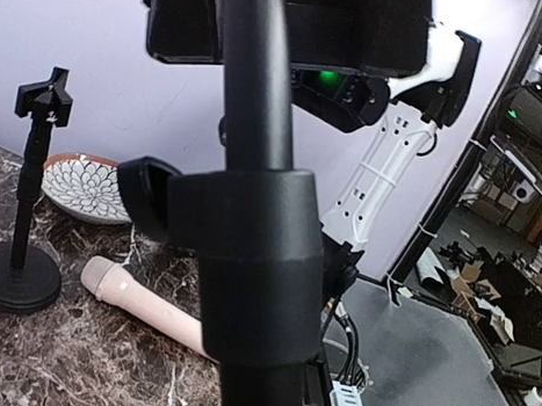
Prompt: Tell me how far into the scene the spot at pixel <484, 77> sits, measured from the camera. (in cm) Roughly is fine. Reply in plain English.
Response: The spot at pixel <484, 77> sits about 66 centimetres away.

Prompt: Give me the direct distance from the spot at pixel <8, 88> to the spot at pixel <398, 27>. (in cm) Roughly is fine. Reply in plain English.
Response: About 79 centimetres.

Prompt: How much larger is the depth of the spot at pixel <398, 27> than that of the spot at pixel <226, 262>? (in cm) Roughly is fine. Reply in plain English.
Response: Roughly 3 centimetres.

Prompt: how far between the spot at pixel <151, 374> and the spot at pixel <484, 77>
(in cm) Roughly is fine. Reply in plain English.
Response: Estimated: 73 centimetres.

